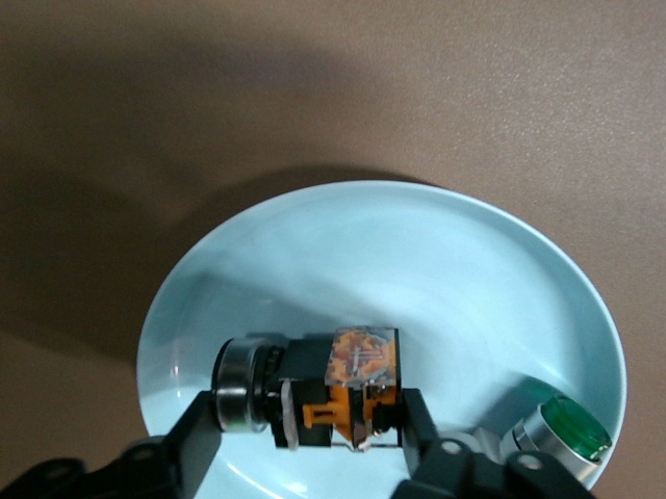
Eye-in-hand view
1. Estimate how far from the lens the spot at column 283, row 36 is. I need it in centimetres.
12.8
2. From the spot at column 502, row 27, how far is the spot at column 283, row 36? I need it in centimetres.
6.8
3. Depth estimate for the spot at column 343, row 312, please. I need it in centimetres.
15.9
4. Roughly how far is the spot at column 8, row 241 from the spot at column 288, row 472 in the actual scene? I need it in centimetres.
15.7
